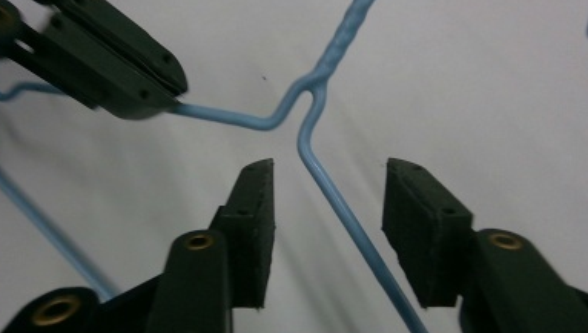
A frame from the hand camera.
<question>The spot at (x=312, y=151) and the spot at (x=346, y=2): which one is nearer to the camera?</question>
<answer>The spot at (x=312, y=151)</answer>
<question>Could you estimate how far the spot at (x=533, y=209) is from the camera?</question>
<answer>6.2 inches</answer>
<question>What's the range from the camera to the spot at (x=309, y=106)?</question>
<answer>7.3 inches</answer>
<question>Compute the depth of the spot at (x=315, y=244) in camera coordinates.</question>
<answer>5.8 inches</answer>
